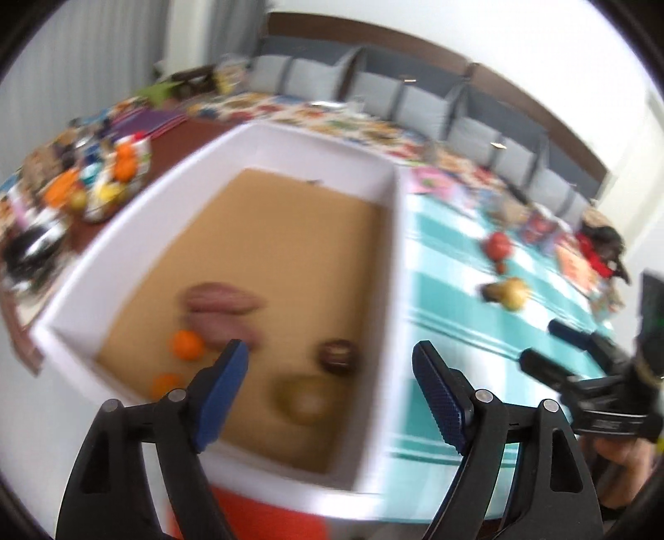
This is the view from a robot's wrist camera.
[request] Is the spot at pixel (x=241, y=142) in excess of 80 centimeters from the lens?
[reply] No
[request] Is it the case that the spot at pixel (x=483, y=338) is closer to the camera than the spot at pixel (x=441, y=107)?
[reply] Yes
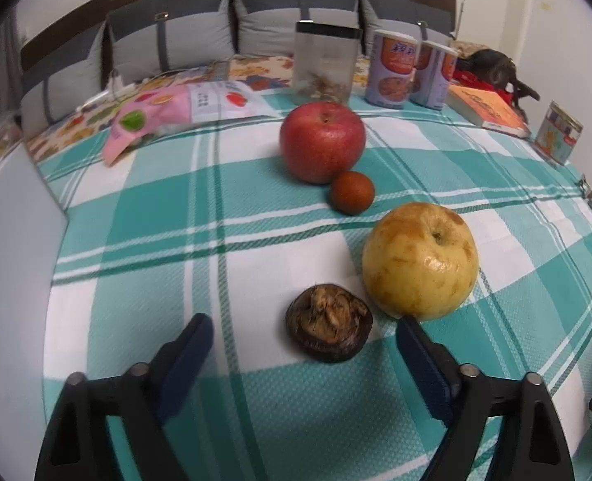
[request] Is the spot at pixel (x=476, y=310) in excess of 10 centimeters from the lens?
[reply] Yes
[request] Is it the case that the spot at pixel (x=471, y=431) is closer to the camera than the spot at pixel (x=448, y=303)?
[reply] Yes
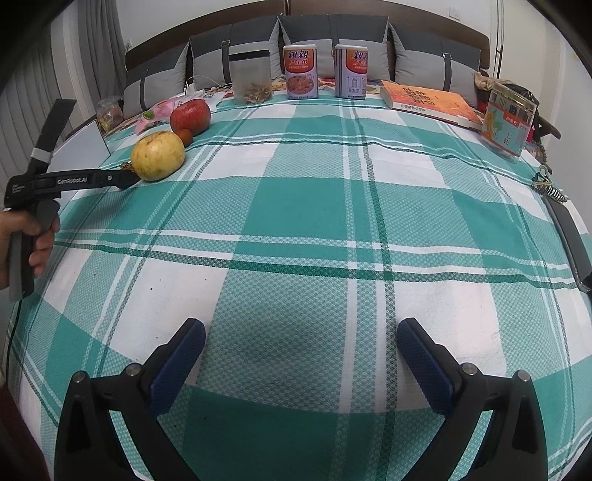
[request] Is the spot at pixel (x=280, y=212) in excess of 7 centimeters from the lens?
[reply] Yes
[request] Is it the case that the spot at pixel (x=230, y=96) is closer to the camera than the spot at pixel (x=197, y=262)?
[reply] No
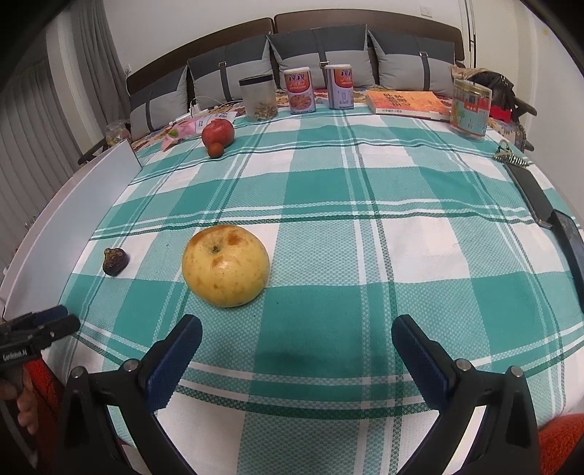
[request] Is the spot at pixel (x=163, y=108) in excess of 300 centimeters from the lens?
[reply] No
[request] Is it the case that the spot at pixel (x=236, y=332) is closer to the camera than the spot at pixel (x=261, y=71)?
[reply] Yes
